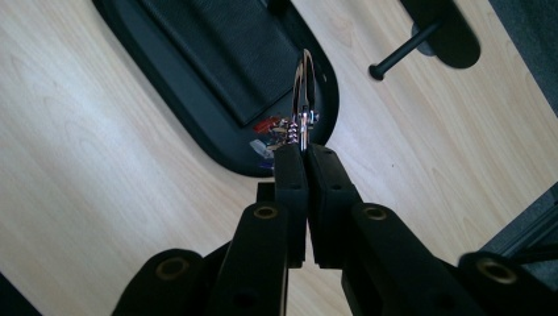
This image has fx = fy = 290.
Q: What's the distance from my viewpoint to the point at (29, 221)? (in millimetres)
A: Roughly 280 millimetres from the viewpoint.
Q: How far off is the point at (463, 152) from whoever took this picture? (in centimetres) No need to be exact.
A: About 35 centimetres from the camera.
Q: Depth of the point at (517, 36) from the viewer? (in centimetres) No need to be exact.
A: The point at (517, 36) sits about 111 centimetres away.
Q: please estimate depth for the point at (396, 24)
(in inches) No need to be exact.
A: Estimated at 13 inches.
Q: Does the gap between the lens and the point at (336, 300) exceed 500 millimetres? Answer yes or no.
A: No
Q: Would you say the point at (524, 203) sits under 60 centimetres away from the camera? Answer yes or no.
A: Yes
